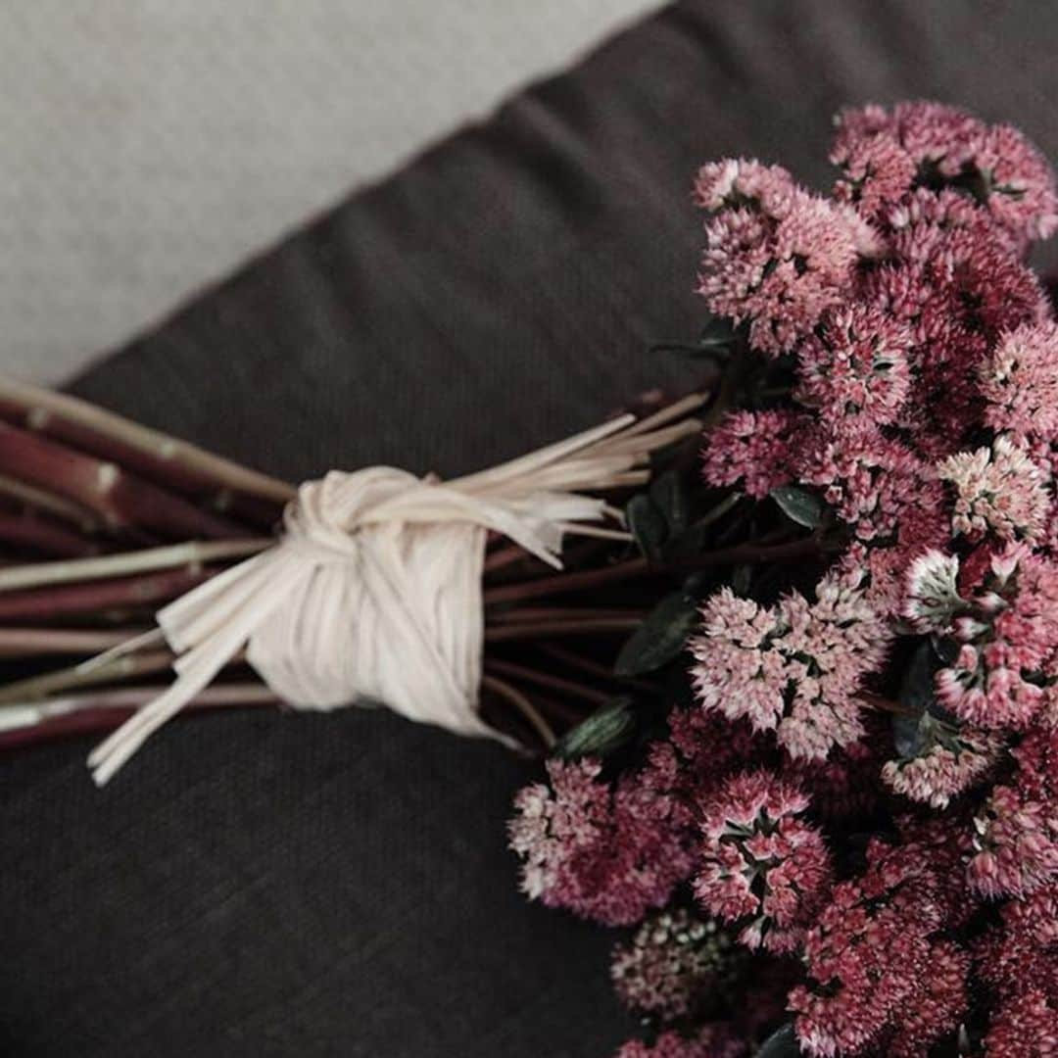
In this picture, how far from the camera is the green leaf near (658, 636)?
Answer:
580mm
In this picture, how far from the camera is the pale beige ribbon wrap near (385, 583)?
Answer:
654mm
In this picture, how far from the camera is the pale pink flower cluster near (792, 663)?
Answer:
519mm
In this picture, how far from the camera is pixel (649, 312)?
Answer:
737mm
